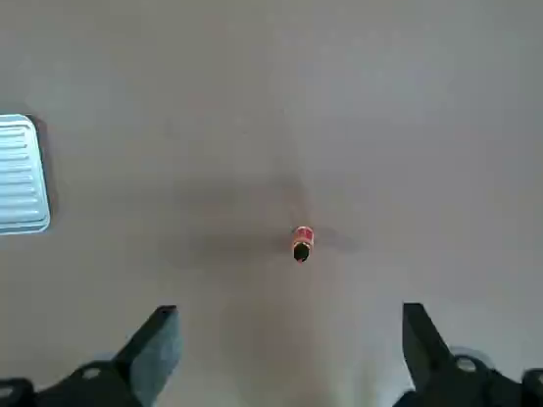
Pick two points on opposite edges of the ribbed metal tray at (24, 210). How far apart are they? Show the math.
Real size ≈ 19.8 cm
Edges: (24, 116), (24, 232)
Apparent size = 232 - 116 = 116 px
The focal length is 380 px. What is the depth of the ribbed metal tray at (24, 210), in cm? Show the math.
Depth = focal length × real size / apparent size = 380 × 19.8 / 116 = 64.9 cm
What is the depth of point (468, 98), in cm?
60.6
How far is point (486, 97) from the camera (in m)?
0.605
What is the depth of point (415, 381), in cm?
11.6
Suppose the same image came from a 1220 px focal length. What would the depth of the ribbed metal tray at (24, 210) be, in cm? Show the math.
Depth = focal length × real size / apparent size = 1220 × 19.8 / 116 = 208.2 cm
